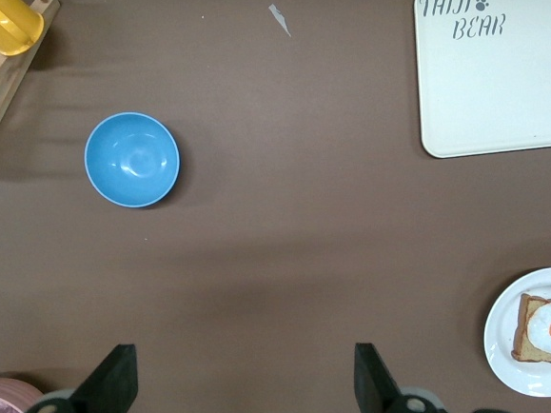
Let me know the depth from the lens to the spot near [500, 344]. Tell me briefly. Maybe 606 millimeters.
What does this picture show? A brown surface seen from above with a blue bowl, part of a white tray with lettering, a plate of toast topped with what looks like an egg, a yellow item on a wooden piece, a pink item in a corner, and two dark gripper fingers at the bottom edge.
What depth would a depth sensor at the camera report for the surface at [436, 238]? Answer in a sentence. It's roughly 598 millimeters from the lens.
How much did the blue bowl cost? The photo can't show what the blue bowl cost.
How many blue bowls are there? One blue bowl.
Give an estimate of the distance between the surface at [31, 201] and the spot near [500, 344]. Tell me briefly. About 791 millimeters.
